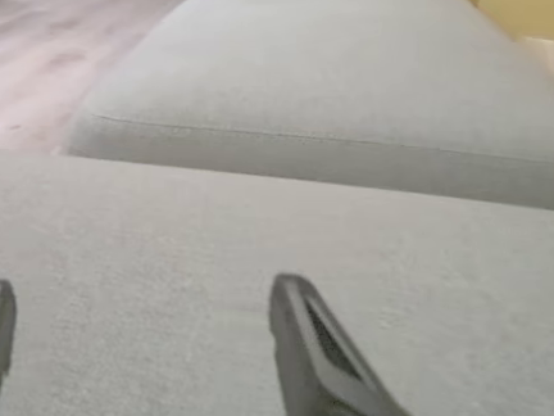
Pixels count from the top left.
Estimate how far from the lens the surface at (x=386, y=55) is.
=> 79.3 centimetres or so.
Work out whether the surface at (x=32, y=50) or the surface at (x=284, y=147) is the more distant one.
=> That would be the surface at (x=32, y=50).
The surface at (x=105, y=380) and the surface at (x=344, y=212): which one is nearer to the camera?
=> The surface at (x=105, y=380).
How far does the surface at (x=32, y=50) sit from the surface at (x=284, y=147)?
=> Roughly 182.1 centimetres.
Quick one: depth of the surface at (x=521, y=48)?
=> Somewhere near 102.5 centimetres.
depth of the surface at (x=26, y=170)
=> Roughly 40.1 centimetres from the viewpoint.
